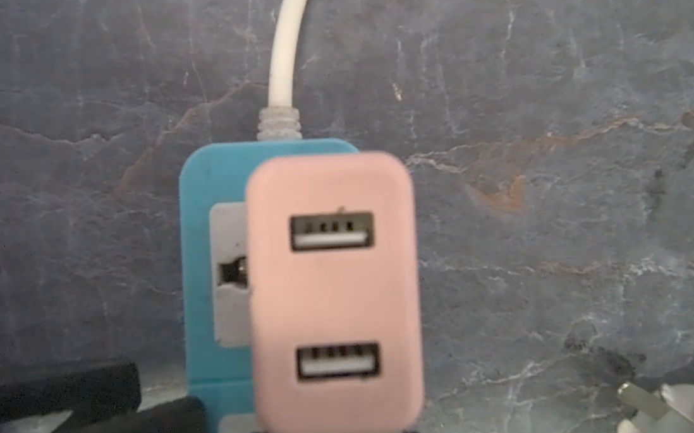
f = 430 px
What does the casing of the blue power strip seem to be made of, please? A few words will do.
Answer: Hard plastic
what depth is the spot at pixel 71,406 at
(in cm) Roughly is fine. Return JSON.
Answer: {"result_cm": 10}
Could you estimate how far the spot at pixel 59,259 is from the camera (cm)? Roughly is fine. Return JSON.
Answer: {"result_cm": 13}
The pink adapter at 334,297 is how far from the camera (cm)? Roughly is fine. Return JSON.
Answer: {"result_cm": 6}
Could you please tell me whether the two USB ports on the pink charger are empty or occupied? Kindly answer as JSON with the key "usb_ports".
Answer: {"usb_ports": "empty"}
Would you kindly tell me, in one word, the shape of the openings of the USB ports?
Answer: Rectangular
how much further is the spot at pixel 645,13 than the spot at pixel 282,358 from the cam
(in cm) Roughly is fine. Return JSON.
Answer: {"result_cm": 9}
